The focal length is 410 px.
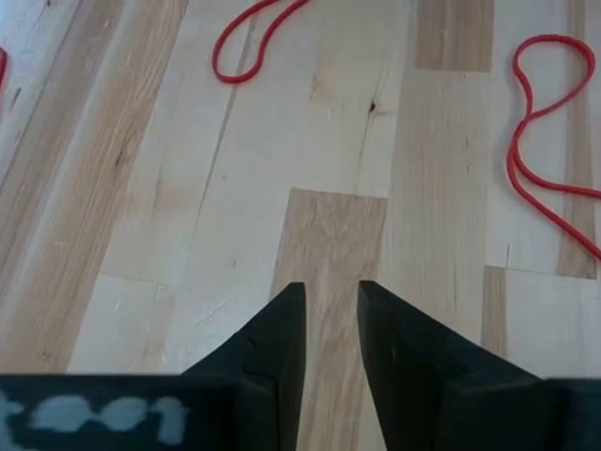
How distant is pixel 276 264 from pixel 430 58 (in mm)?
134

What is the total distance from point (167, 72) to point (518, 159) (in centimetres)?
19.3

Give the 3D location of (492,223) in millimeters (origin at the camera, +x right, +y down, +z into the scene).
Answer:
(84, -1, 178)

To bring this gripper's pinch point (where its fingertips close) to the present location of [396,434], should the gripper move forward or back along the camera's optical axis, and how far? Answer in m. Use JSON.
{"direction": "back", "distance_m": 0.030}

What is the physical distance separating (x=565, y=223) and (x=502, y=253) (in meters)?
0.030

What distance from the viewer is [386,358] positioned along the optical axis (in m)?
0.081

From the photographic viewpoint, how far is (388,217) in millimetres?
186

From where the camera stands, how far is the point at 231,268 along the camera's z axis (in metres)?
0.189

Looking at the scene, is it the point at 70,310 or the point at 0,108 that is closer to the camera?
the point at 70,310

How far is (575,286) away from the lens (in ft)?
0.539

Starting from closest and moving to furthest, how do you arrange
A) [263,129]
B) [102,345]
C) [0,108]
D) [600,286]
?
[600,286] → [102,345] → [263,129] → [0,108]

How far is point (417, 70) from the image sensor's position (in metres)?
0.210

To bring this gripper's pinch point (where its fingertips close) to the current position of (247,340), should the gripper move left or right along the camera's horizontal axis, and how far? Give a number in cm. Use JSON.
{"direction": "left", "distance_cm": 1.9}

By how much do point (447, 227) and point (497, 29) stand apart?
0.374 ft

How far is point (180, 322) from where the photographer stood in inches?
7.23

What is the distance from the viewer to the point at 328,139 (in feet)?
0.669

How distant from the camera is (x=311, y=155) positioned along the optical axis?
0.202 m

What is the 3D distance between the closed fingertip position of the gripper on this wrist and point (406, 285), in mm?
75

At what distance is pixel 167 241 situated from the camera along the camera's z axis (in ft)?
0.651

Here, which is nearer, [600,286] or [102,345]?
[600,286]

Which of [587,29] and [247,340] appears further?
[587,29]

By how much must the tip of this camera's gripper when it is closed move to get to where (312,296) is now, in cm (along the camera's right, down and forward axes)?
(-0.4, 1.1, 7.0)

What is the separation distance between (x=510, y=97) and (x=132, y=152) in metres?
0.196

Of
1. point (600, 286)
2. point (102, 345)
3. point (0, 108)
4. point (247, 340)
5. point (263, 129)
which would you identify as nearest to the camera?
point (247, 340)

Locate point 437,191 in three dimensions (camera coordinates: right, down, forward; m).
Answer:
(0.063, -0.016, 0.187)

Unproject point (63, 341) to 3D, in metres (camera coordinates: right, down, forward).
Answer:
(-0.112, 0.055, 0.188)

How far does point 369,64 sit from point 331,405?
0.552 feet
